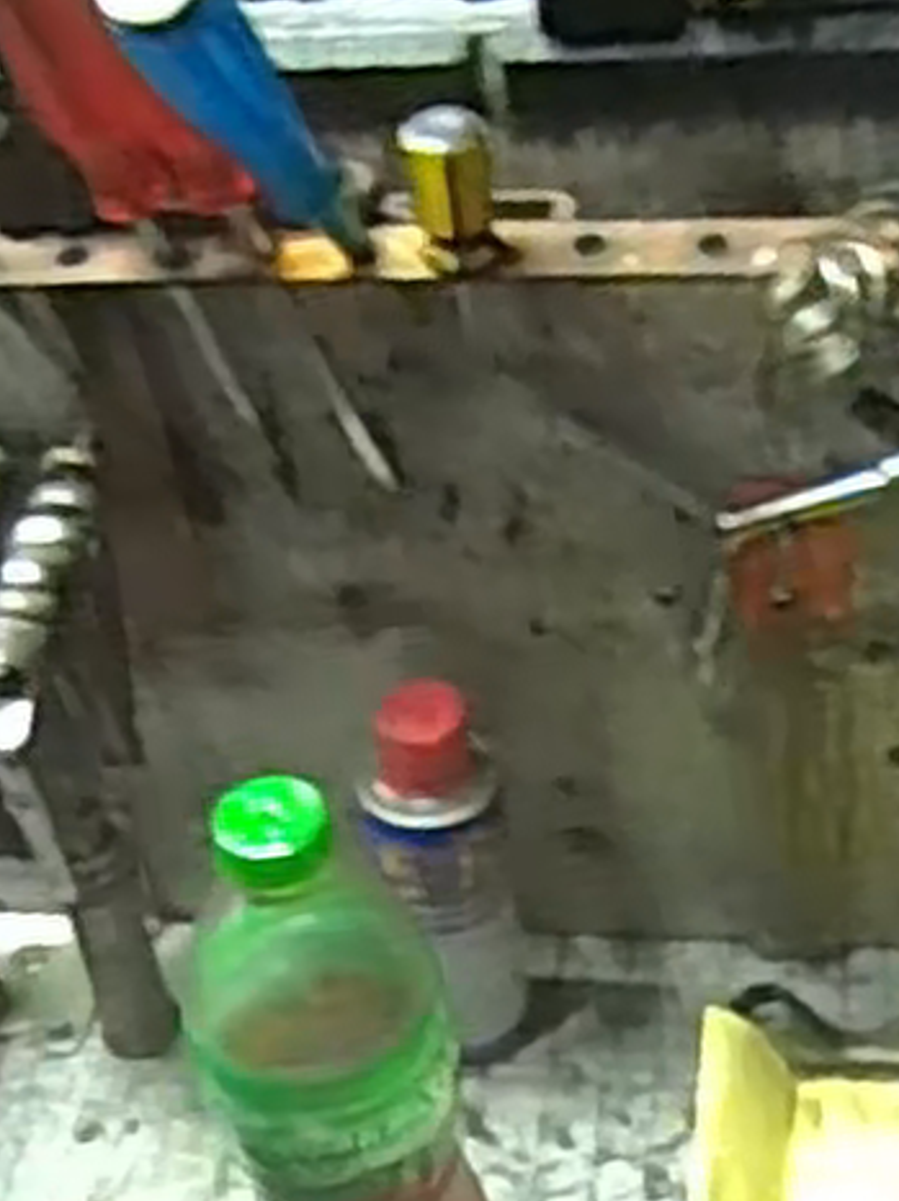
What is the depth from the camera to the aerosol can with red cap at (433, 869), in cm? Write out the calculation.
Edge pixels: (407, 680), (473, 1061)
Physical size parallel to the image plane ≈ 14.5 cm
Apparent size = √((473 - 407)² + (1061 - 680)²) = 387 px
Focal length ≈ 2050 px
Distance from the camera = focal length · physical size / apparent size = 2050 · 14.5 / 387 = 76.8 cm
